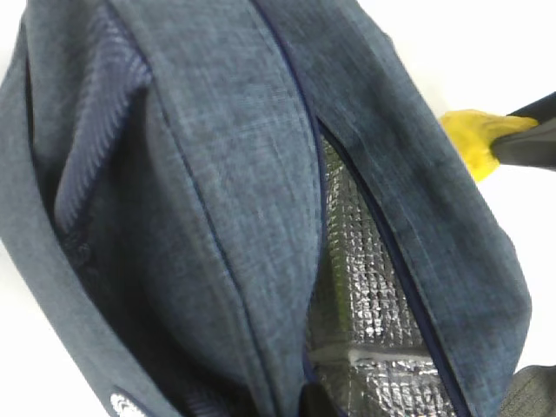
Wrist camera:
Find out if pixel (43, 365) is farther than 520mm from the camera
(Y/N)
N.
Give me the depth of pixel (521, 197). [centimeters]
About 44.6cm from the camera.
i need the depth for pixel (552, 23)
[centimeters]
About 53.9cm.
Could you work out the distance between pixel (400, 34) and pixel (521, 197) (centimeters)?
Roughly 20.9cm in a straight line.
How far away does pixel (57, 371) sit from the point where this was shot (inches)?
I'd say 9.9in.
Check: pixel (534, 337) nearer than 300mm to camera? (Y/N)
N.
